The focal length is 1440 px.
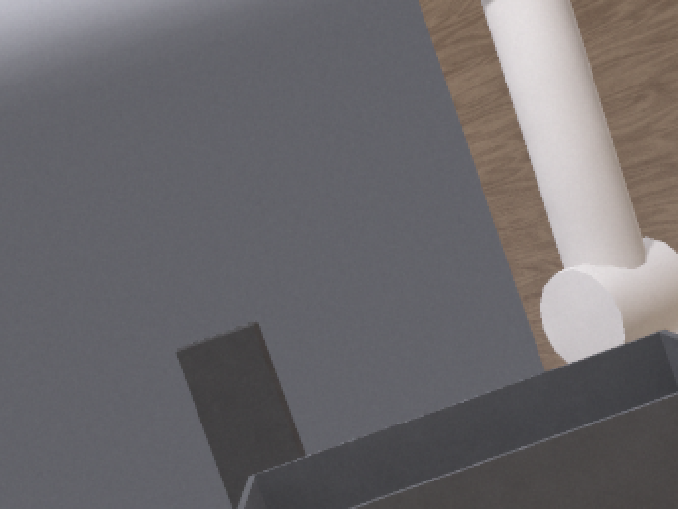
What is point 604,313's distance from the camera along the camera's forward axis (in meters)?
1.36

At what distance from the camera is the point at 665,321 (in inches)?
54.67

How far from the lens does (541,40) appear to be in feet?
4.47

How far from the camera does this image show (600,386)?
1287 millimetres

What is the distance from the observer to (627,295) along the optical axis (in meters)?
1.36

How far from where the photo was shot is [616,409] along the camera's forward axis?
4.224ft

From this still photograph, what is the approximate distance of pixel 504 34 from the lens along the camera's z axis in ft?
4.53
